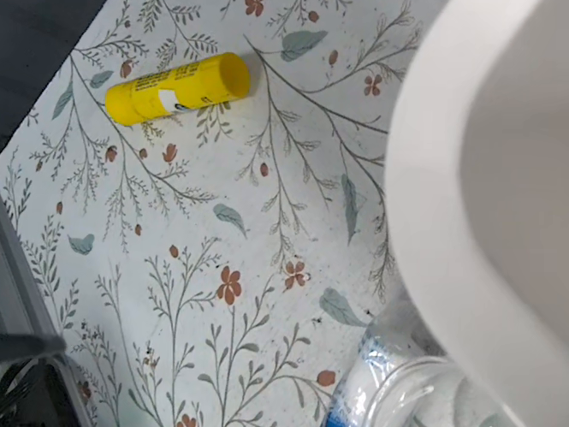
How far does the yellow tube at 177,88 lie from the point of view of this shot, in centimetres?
36.8 cm.
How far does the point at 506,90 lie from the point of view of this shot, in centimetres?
8.3 cm.
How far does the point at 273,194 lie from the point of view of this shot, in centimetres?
33.8 cm.
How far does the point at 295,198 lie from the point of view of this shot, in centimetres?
32.7 cm.
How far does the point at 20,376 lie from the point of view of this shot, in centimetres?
45.0 cm.
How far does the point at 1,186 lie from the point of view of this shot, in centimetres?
51.5 cm.
